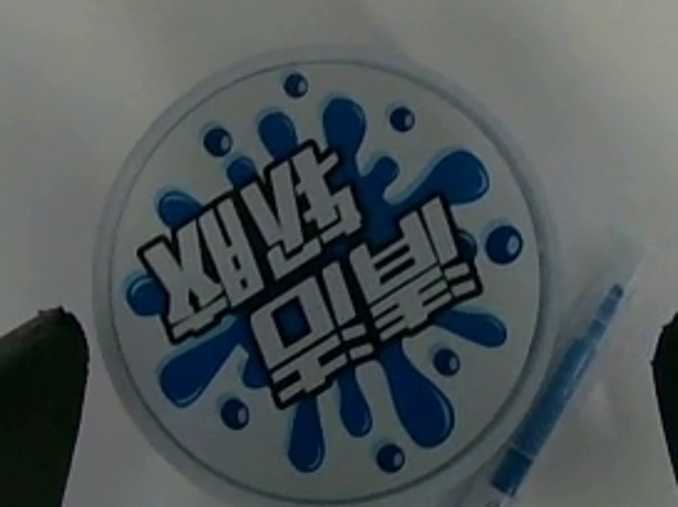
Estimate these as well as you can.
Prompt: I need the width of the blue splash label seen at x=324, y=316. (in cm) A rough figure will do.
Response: 6 centimetres.

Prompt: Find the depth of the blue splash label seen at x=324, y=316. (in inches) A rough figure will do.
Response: 5 inches.

